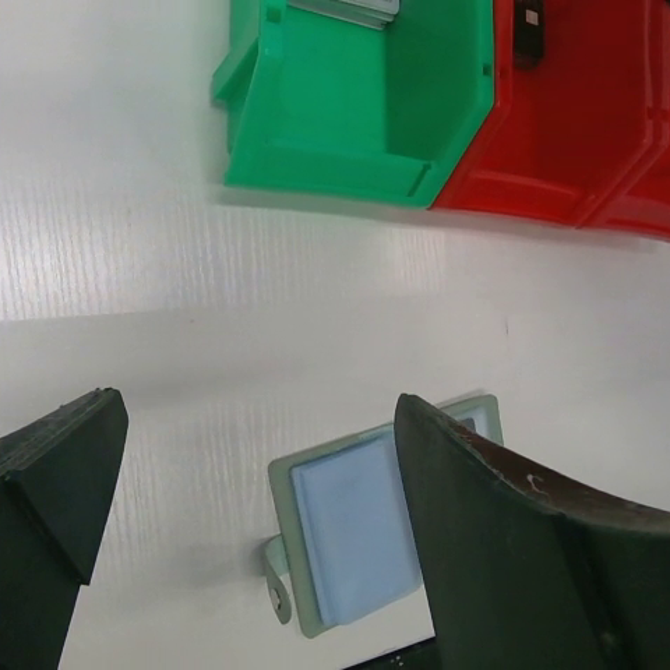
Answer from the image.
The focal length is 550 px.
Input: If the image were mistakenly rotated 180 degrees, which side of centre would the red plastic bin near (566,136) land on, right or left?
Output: Left.
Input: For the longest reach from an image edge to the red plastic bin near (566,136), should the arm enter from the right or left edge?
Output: Left.
